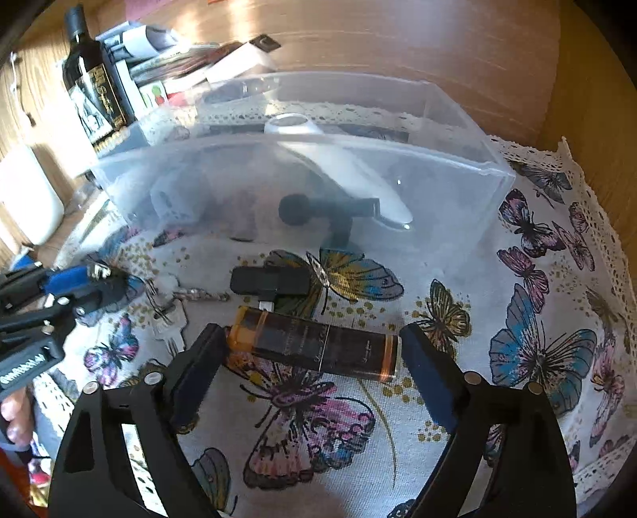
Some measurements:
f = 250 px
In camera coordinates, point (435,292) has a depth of 12.5 centimeters.
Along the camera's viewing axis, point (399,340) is 10.7 centimeters out.
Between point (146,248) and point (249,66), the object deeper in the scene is point (249,66).
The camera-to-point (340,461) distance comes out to 7.9 centimeters.
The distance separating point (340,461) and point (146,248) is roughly 18.2 centimeters.
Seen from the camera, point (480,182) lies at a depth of 8.0 centimeters.
